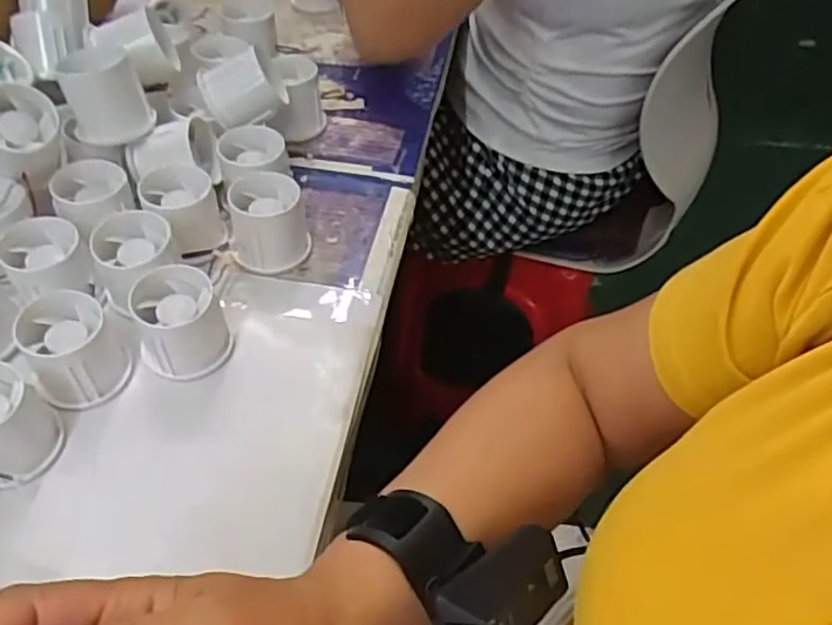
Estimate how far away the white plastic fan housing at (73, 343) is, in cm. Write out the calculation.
Opposite edges: (47, 292), (102, 404)
True size ~ 7.7 cm
Size in the image = sqrt((102 - 47)**2 + (404 - 292)**2) = 125 px
Focal length ~ 690 px
Depth = focal length * true size / size in the image = 690 * 7.7 / 125 = 42.5 cm
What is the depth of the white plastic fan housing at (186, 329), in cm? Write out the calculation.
Opposite edges: (160, 266), (197, 378)
True size ~ 7.6 cm
Size in the image = sqrt((197 - 160)**2 + (378 - 266)**2) = 118 px
Depth = focal length * true size / size in the image = 690 * 7.6 / 118 = 44.4 cm
